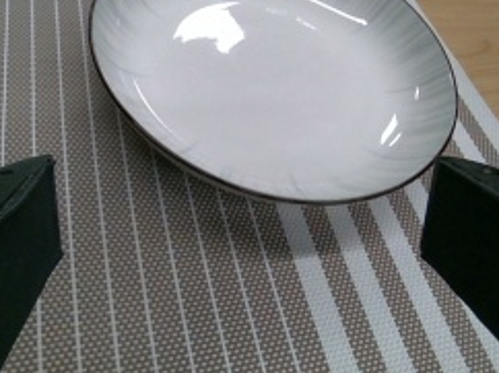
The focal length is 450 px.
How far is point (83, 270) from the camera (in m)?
0.170
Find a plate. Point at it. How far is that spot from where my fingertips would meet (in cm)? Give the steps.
Where the fingertips would meet: at (240, 182), depth ≈ 11.4 cm
Plate: at (273, 64), depth ≈ 25.0 cm
Ahead = object depth - fingertip depth = 25.0 - 11.4 = 13.6 cm
Right of the fingertips ≈ 3.0 cm
Down from the fingertips ≈ -5.7 cm
Straight-line distance = sqrt(ahead^2 + right^2 + down^2) = sqrt(13.6^2 + 3.0^2 + (-5.7)^2) = 15.0 cm
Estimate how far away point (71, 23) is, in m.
0.241
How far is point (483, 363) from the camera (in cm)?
17.6
